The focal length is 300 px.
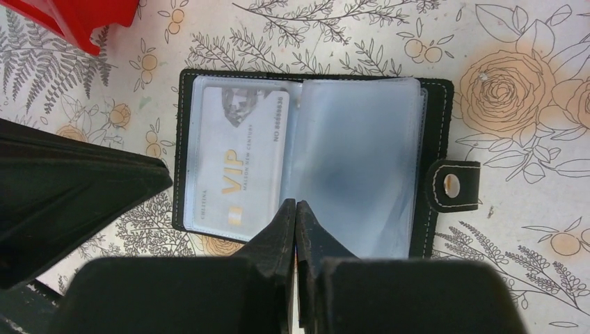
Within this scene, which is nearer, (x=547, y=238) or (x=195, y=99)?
(x=547, y=238)

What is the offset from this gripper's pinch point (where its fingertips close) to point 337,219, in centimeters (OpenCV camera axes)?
(2.1, 0.7, 0.9)

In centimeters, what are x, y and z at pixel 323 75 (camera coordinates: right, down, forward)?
(1.5, -5.4, 17.0)

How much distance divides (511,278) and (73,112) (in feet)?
1.003

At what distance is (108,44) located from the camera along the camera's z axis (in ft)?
0.705

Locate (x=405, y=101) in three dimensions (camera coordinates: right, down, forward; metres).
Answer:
(0.053, -0.034, 0.146)

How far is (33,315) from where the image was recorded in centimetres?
25.0

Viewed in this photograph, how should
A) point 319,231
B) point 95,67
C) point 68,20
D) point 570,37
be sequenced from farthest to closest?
1. point 95,67
2. point 68,20
3. point 570,37
4. point 319,231

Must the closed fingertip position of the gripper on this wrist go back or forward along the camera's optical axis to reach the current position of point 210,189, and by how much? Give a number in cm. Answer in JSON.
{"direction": "forward", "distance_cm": 3.5}

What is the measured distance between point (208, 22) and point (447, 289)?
0.674 feet

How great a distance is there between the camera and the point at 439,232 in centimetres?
15.7

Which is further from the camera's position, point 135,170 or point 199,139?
point 199,139

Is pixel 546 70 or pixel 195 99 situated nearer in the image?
pixel 546 70

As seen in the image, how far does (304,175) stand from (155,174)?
76 millimetres

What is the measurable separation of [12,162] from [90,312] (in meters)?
0.117

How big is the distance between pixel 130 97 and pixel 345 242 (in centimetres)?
17.7

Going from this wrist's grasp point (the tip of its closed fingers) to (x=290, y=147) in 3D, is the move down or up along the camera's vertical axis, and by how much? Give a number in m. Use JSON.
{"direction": "up", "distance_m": 0.031}

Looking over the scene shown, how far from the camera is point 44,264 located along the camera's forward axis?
130mm

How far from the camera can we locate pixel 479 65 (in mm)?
148

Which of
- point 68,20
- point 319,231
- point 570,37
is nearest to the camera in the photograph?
point 319,231

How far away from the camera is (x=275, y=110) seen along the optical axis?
0.170 meters

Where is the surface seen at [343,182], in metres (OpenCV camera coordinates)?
(0.024, 0.006, 0.157)

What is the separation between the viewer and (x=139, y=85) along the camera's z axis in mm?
208

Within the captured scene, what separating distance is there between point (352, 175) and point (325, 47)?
0.075 metres

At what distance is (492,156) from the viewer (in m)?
0.148

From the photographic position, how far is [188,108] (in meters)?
0.189

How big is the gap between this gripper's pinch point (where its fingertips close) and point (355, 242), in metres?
0.036
